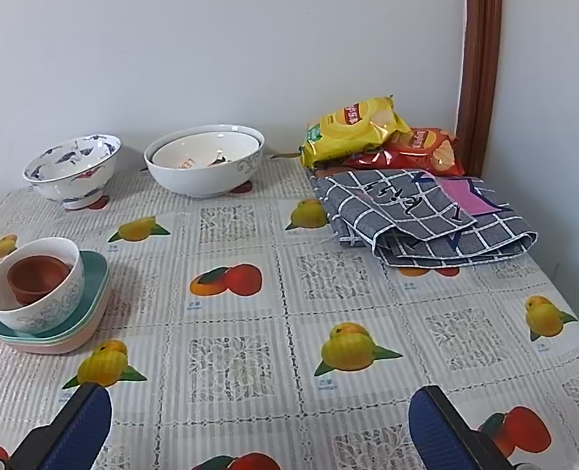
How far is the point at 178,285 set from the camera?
0.454 meters

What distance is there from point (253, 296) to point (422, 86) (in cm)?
57.8

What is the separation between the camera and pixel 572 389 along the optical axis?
0.315 metres

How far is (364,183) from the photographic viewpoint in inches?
22.34

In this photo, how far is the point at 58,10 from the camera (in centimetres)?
55.6

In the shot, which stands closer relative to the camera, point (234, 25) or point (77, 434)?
point (77, 434)

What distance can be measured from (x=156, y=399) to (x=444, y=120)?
2.505ft

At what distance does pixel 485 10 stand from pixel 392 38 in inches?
8.06

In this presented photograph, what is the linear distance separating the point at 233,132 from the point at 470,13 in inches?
20.86

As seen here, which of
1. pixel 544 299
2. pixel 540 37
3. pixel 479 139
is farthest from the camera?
pixel 479 139

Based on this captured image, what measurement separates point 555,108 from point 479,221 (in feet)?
0.896

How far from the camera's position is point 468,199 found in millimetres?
537

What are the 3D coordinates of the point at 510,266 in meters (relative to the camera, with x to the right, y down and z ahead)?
(0.293, 0.035, 0.473)

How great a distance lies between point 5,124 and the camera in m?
0.638

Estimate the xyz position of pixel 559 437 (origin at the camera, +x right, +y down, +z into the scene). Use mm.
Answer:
(256, 176, 275)

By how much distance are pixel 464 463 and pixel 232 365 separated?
30.6cm

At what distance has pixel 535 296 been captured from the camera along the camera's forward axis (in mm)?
429

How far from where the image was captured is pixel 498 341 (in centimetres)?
37.6

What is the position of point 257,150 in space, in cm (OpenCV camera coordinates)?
(-4.7, -12.9, 60.1)

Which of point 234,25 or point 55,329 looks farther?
point 234,25

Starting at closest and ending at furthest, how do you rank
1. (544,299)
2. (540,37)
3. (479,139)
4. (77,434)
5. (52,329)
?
(77,434)
(52,329)
(544,299)
(540,37)
(479,139)

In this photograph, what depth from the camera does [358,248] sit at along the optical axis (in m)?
0.506

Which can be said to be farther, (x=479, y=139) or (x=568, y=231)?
(x=479, y=139)
